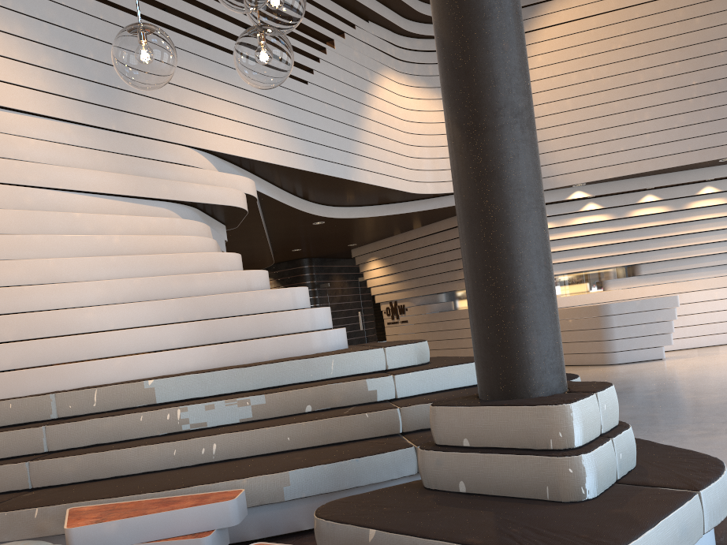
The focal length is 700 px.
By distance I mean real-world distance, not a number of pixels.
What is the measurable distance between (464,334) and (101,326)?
902 centimetres

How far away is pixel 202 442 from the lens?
4.03 m

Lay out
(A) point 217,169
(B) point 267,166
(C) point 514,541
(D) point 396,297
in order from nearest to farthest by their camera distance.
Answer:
(C) point 514,541 < (A) point 217,169 < (B) point 267,166 < (D) point 396,297

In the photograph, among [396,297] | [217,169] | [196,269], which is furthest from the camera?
[396,297]

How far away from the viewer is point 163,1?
21.0 ft

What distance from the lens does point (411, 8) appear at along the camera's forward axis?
10257mm

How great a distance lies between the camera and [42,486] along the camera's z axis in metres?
3.89

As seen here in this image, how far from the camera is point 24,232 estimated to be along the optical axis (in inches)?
186

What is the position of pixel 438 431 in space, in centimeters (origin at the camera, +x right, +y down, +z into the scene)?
(32, 68, 293)

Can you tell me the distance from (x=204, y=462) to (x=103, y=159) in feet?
8.97

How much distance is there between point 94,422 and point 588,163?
8381mm

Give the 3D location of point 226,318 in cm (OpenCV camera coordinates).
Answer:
(-99, 33, 498)

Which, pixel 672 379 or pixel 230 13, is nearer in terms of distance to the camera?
pixel 230 13

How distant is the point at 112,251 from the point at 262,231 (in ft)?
15.5

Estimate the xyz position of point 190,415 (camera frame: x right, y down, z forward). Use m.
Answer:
(-1.08, 0.89, 4.26)

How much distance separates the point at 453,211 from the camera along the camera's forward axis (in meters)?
11.7

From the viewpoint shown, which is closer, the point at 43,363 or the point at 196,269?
the point at 43,363

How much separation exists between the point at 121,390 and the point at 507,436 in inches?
105

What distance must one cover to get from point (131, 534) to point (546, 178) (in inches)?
349

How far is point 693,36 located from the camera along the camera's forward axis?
33.2ft

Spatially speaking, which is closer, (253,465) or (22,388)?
(253,465)

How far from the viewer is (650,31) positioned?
10.3m

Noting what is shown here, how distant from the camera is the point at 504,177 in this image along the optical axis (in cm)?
290
